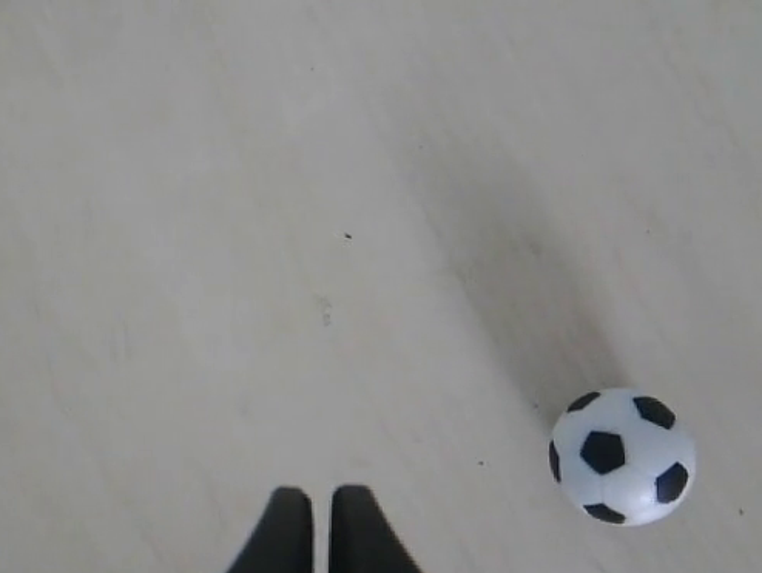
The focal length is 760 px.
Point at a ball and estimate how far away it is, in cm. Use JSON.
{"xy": [622, 451], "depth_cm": 18.3}
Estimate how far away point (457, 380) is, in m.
0.225
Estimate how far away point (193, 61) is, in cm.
24.3
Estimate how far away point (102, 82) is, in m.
0.249
